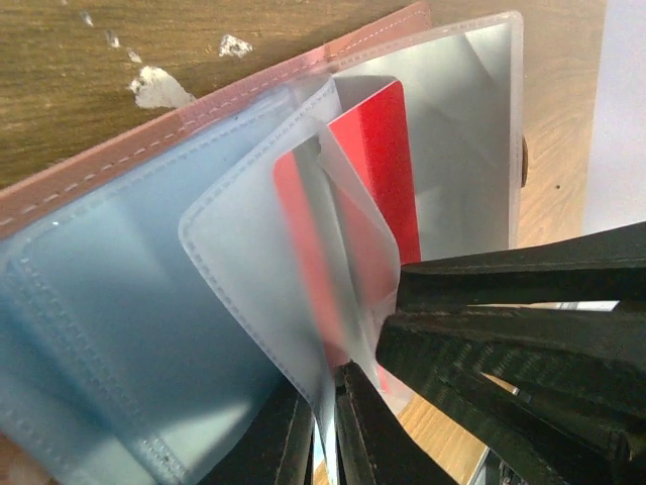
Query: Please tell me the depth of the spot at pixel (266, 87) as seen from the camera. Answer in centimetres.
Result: Estimated at 8.5 centimetres.
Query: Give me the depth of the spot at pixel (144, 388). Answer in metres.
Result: It's about 0.061 metres away.
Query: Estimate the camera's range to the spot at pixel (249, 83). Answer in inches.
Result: 3.2 inches from the camera.
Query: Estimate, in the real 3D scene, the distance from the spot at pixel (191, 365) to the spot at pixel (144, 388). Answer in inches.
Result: roughly 0.3 inches
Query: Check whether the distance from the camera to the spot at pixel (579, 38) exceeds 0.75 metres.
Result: No
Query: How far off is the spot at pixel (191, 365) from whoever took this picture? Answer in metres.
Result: Around 0.067 metres.
